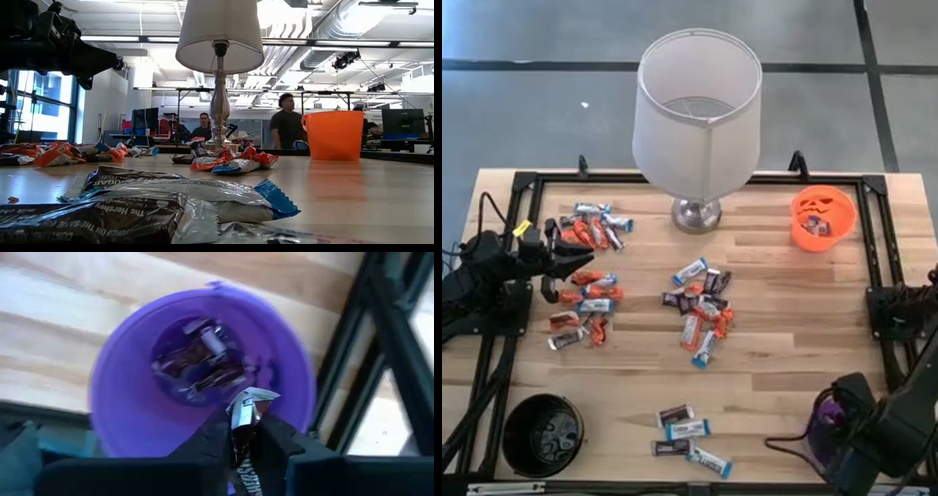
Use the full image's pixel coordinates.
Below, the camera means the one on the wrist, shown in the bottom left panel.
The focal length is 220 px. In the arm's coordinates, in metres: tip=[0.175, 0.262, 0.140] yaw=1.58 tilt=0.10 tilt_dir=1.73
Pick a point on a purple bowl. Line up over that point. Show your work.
Purple bowl: pixel (203, 374)
Where the gripper would land: (219, 352)
Error right in the picture ≈ -0.017 m
Error up in the picture ≈ -0.024 m
Picture right, in the arm's axes = (cos(yaw), sin(yaw)) = (cos(1.58), sin(1.58)) = (-0.009, 1.000)
Picture up, in the arm's axes = (-sin(yaw), cos(yaw)) = (-1.000, -0.009)
Move = error right × picture right + error up × picture up = -0.017 × (-0.009, 1.000) + (-0.024) × (-1.000, -0.009) = (0.024, -0.017) m
New position = tip + move = (0.175, 0.262) + (0.024, -0.017) = (0.199, 0.245) m
Distance to move = √(0.024² + (-0.017)²) = 0.029 m
Lined up before moving (within 0.02 m)? 0.029 ≥ 0.02, so no
